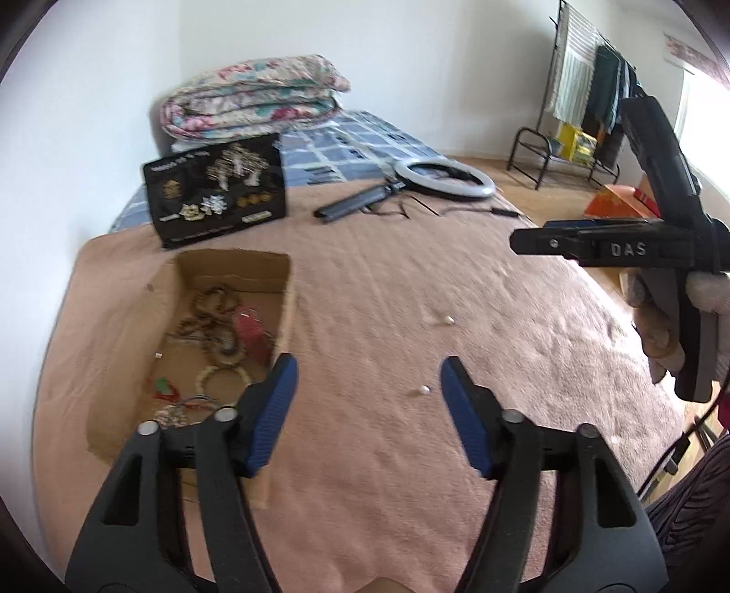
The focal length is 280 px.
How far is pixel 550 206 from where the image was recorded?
4.673 feet

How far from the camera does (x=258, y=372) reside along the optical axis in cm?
25.6

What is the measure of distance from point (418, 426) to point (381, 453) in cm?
4.3

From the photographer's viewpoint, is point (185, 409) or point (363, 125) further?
point (363, 125)

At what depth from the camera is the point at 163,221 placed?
35.0 cm

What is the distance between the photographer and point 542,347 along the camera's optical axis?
30.6 cm

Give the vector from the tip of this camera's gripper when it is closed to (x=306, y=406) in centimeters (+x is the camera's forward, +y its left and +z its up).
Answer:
(11.1, 5.5, -7.5)

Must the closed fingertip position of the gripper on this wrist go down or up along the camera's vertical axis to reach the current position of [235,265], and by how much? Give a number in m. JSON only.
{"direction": "up", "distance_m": 0.061}

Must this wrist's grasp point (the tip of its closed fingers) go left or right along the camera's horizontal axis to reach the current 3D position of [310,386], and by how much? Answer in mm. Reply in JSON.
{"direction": "left", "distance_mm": 53}

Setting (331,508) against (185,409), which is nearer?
(331,508)

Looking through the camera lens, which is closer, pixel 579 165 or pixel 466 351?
pixel 466 351

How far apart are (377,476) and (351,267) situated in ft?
0.873

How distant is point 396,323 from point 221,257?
22.1 centimetres

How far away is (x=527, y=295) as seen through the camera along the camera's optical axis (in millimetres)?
367

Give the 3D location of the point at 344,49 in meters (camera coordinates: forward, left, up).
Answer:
(1.114, 0.116, 1.286)

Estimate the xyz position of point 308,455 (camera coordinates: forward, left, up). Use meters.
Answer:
(0.208, 0.050, -0.145)

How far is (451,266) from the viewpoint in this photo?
0.401 metres

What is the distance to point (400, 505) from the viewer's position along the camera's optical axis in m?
0.181

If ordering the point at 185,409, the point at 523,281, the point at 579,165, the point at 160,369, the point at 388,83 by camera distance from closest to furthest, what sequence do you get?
the point at 185,409, the point at 160,369, the point at 523,281, the point at 388,83, the point at 579,165

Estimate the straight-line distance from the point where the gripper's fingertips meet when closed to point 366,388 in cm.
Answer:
14.3

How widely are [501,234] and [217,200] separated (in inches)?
19.75

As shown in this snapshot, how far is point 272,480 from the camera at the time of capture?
188 millimetres

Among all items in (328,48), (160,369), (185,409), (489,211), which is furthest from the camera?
(328,48)

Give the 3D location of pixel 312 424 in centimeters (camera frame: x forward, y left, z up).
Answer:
(22.9, 4.8, -12.3)

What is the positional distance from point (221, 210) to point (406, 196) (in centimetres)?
35.6

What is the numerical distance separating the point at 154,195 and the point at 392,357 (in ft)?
1.367

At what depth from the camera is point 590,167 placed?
1.727 meters
